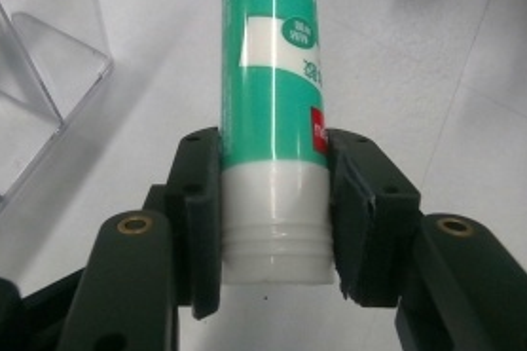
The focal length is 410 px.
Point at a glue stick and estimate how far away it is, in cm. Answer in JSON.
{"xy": [275, 222], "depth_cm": 7.8}
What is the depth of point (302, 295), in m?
0.171
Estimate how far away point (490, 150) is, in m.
0.209
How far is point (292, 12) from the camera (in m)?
0.089
